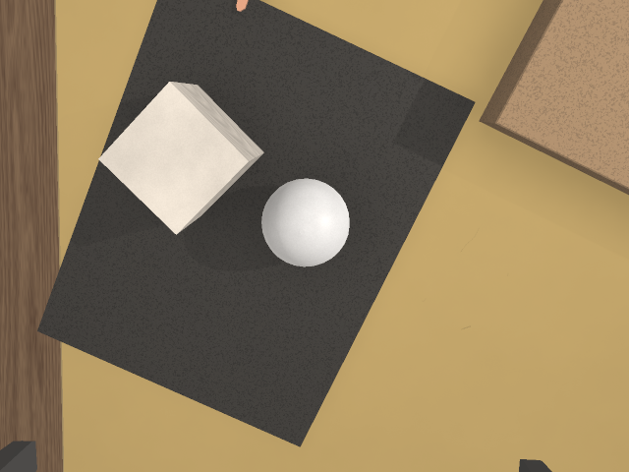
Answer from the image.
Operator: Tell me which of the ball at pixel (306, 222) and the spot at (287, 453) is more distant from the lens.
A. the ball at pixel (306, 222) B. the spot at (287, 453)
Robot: B
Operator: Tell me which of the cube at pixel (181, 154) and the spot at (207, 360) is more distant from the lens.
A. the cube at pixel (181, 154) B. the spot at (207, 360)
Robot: B
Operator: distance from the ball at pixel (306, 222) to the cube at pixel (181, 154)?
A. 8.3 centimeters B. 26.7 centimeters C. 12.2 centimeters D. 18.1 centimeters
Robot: A
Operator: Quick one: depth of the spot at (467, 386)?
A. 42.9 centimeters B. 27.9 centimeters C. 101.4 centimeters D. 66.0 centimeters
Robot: A
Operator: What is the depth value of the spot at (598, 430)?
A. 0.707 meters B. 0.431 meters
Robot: B
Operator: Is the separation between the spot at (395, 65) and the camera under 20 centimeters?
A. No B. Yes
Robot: A
